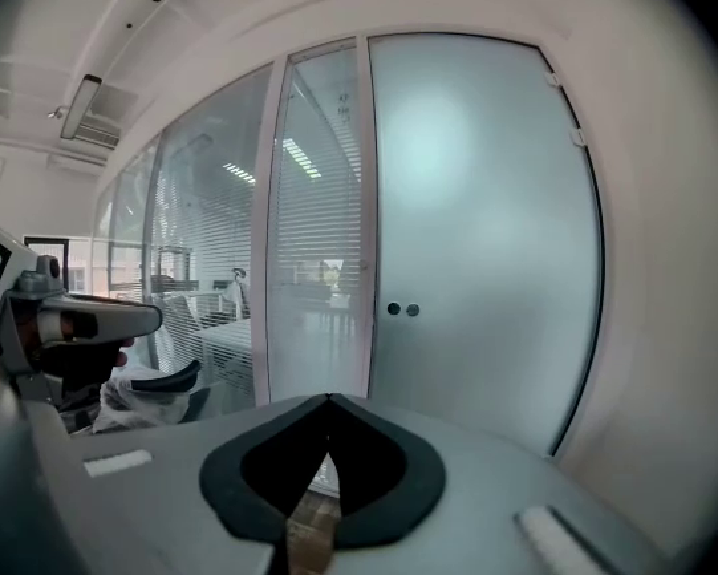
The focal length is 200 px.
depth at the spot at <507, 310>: 22.5 inches
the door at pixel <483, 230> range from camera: 22.9 inches
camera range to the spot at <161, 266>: 35.0 inches
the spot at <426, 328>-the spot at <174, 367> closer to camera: the spot at <426, 328>
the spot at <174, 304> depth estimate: 34.2 inches
